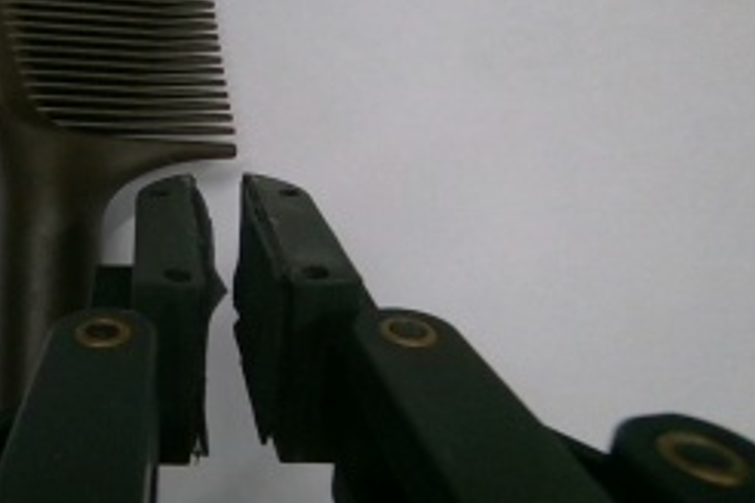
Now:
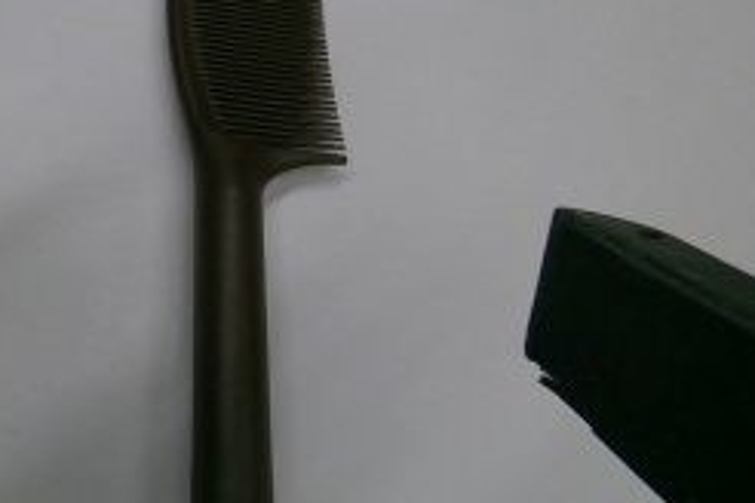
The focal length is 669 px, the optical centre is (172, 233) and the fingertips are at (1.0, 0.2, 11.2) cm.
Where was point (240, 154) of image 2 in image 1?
[65, 160]
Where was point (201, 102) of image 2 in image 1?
[10, 89]
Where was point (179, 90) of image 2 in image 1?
out of view
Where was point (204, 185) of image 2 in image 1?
[9, 211]
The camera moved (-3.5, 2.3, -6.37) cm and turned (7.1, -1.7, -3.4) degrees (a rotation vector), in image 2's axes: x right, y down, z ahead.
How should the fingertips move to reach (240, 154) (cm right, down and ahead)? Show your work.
Match in image 1: (65, 160)
Lens distortion: small
Corrected for the turn = (65, 160) rotated by (-7.1, 1.7, 3.4) degrees = (88, 238)
Shift in x = 88 - 240 = -152 px
Pixels from centre = 88 - 172 = -84 px
Depth = (focal length × move right - pixels from centre × move ahead) / shift = (669 × (-3.5) - (-84) × (-6.37)) / (-152) = (-2341.5 - 535.08) / (-152) = -2876.58 / (-152) = 18.9 cm
Right of the camera = (x - centre x) × depth / focal length = (240 - 172) × 18.9 / 669 = 1.9 cm
Down from the camera = (y - centre y) × depth / focal length = (154 - 233) × 18.9 / 669 = -2.2 cm
From the fingertips = (right, down, depth) - fingertips = (1.9, -2.2, 18.9) - (1.0, 0.2, 11.2) = (0.9, -2.4, 7.7) cm
Between the fingers? no
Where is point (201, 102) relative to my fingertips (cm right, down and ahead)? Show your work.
Match in image 1: (10, 89)
Lens distortion: small
Corrected for the turn = (10, 89) rotated by (-7.1, 1.7, 3.4) degrees = (40, 166)
Shift in x = 40 - 201 = -161 px
Pixels from centre = 40 - 172 = -132 px
Depth = (focal length × move right - pixels from centre × move ahead) / shift = (669 × (-3.5) - (-132) × (-6.37)) / (-161) = (-2341.5 - 840.84) / (-161) = -3182.34 / (-161) = 19.8 cm
Right of the camera = (x - centre x) × depth / focal length = (201 - 172) × 19.8 / 669 = 0.9 cm
Down from the camera = (y - centre y) × depth / focal length = (102 - 233) × 19.8 / 669 = -3.9 cm
From the fingertips = (right, down, depth) - fingertips = (0.9, -3.9, 19.8) - (1.0, 0.2, 11.2) = (-0.1, -4.1, 8.6) cm
Between the fingers? no
